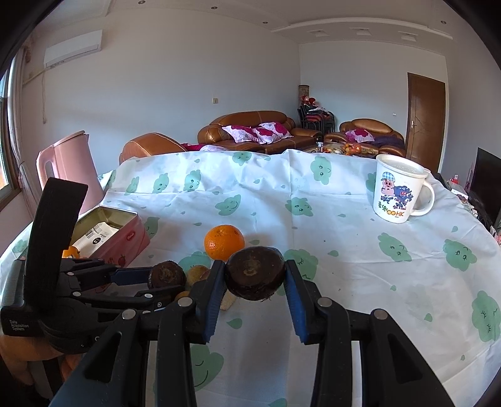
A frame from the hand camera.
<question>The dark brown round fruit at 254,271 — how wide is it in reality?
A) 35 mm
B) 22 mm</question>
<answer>A) 35 mm</answer>
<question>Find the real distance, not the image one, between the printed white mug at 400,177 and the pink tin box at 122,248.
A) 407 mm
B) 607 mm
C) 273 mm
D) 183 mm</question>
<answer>A) 407 mm</answer>
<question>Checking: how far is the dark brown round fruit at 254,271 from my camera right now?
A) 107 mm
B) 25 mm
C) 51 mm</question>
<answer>A) 107 mm</answer>
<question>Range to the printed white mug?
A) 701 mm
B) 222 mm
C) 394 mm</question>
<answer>B) 222 mm</answer>
